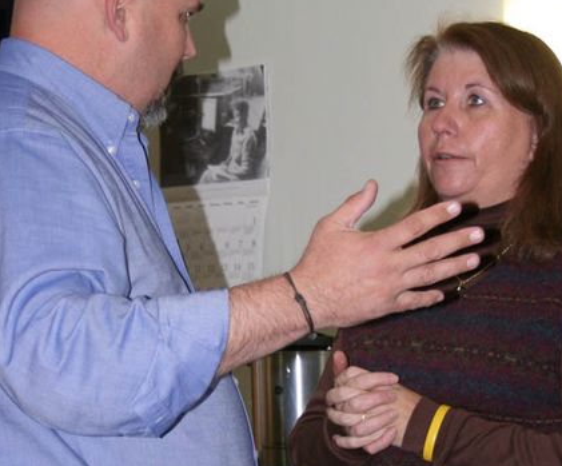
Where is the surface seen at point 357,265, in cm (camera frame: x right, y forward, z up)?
(8, 128, -3)

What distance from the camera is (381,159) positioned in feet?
9.41

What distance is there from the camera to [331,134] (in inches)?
118

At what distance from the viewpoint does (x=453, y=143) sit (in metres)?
1.89

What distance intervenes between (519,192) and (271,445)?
3.85 feet

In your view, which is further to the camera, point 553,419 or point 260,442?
point 260,442

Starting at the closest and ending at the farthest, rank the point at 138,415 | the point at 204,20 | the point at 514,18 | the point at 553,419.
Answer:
the point at 138,415 → the point at 553,419 → the point at 514,18 → the point at 204,20

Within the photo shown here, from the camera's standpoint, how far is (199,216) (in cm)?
335

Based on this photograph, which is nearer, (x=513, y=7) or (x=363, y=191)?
(x=363, y=191)

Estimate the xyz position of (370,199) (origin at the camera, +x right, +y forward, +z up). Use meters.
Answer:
(0.10, 1.32, 0.04)

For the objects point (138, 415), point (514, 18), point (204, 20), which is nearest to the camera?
point (138, 415)

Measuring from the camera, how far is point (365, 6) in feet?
9.66

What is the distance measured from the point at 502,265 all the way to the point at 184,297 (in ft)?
2.25

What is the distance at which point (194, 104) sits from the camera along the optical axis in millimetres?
3379

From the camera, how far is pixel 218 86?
3.32 metres

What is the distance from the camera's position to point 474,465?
5.53 ft

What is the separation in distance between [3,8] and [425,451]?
2.40m

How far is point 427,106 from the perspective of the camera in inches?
78.8

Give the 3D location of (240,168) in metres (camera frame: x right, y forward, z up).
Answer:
(-0.11, 3.25, 0.17)

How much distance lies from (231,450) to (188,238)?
1911 mm

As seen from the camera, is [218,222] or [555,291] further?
[218,222]

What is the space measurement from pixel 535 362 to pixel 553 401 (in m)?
0.06

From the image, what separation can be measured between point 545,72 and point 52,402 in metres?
1.02
